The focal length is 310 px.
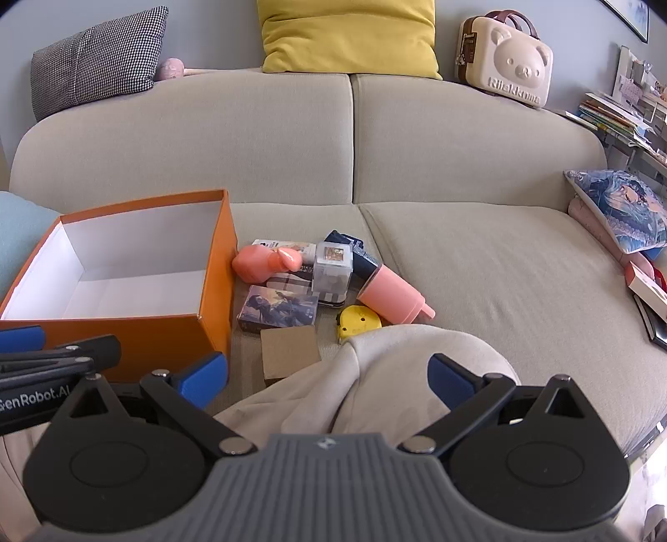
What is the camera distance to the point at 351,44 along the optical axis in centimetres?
51.0

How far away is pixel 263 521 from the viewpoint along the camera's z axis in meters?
0.04

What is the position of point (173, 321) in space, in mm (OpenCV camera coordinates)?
(-124, 32, 231)

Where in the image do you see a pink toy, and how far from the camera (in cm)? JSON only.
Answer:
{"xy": [267, 262], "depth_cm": 39.3}

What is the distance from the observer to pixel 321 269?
0.38 m

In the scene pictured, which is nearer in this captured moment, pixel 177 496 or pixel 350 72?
pixel 177 496

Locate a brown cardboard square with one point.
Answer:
[289,350]

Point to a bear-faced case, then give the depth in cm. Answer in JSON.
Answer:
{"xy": [506, 58], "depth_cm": 50.4}

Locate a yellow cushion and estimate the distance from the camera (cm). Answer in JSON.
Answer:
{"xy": [350, 33], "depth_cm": 50.1}

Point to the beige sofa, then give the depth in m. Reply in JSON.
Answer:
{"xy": [479, 259], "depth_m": 0.480}

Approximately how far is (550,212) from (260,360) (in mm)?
787

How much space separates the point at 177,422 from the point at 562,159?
925 millimetres

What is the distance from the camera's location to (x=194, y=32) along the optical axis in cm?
52.4

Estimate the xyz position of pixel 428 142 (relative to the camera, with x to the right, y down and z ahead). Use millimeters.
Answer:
(207, -285, 572)

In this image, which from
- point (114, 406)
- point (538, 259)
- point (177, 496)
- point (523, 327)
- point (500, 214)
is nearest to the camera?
point (177, 496)

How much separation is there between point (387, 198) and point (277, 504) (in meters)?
0.65

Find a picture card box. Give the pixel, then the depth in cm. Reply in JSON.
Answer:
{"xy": [279, 311], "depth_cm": 37.4}

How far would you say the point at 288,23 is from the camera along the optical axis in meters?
0.51

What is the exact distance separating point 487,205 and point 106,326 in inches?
28.64

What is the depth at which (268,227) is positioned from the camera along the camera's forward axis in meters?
0.54

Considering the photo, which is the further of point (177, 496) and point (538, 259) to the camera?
point (538, 259)

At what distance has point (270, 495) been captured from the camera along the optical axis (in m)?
0.04

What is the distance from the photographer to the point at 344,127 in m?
0.56
